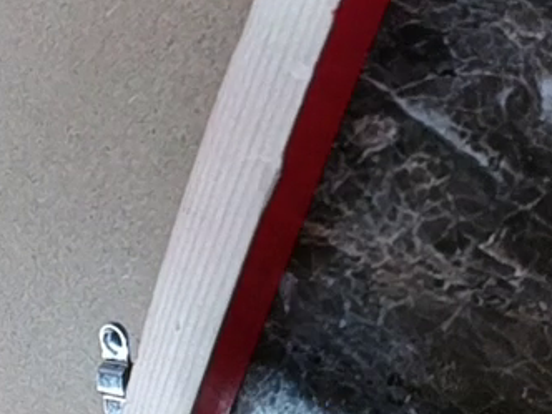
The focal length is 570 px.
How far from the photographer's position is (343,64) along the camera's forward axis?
101 mm

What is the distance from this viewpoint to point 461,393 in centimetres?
10.1

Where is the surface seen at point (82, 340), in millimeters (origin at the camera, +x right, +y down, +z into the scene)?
(-50, 34, 139)

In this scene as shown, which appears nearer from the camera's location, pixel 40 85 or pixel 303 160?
pixel 303 160

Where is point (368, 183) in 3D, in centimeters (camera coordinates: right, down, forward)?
(1.8, -0.4, 10.8)

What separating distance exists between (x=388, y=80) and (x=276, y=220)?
0.111 ft

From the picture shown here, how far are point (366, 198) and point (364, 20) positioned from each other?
3.4 centimetres

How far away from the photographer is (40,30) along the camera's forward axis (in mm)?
143

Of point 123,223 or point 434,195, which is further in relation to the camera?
point 123,223

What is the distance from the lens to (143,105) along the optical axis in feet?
0.417

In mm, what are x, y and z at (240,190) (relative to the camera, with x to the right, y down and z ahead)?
(-6, -3, 102)

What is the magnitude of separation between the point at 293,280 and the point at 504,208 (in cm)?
4.5

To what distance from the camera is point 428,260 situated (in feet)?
0.339

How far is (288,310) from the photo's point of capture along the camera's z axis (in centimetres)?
11.7

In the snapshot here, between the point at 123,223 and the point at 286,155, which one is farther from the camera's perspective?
the point at 123,223

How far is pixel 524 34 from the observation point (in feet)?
0.303

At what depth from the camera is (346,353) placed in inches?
4.41

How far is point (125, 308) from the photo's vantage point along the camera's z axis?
13.2 cm

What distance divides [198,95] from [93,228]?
0.141 feet

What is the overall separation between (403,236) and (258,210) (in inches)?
1.10

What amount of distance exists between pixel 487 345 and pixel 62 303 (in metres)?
0.104
